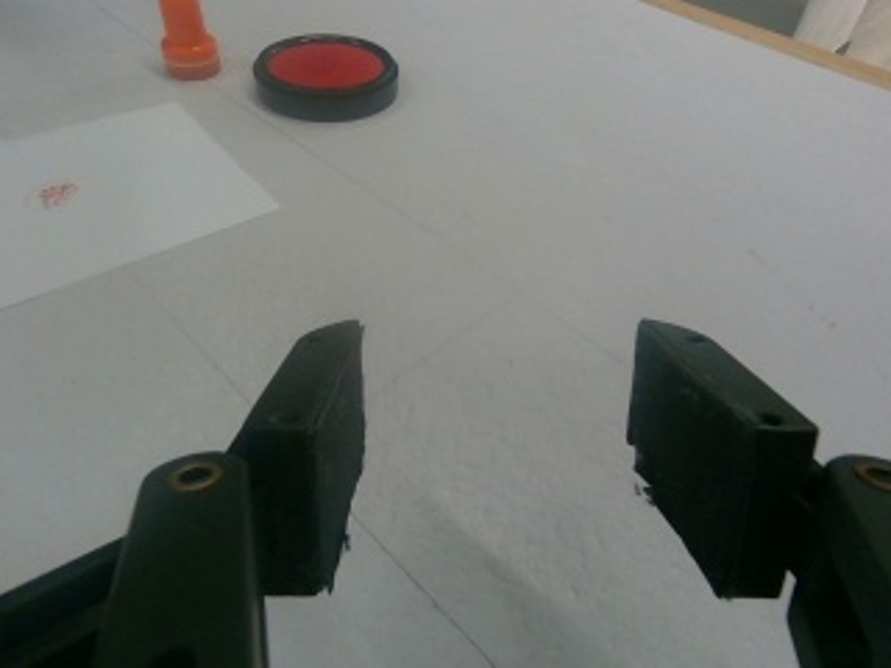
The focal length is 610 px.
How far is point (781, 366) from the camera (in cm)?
19.0
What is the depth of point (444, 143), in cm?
27.0
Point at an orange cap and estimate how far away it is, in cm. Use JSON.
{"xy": [187, 45], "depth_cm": 28.8}
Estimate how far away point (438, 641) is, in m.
0.128
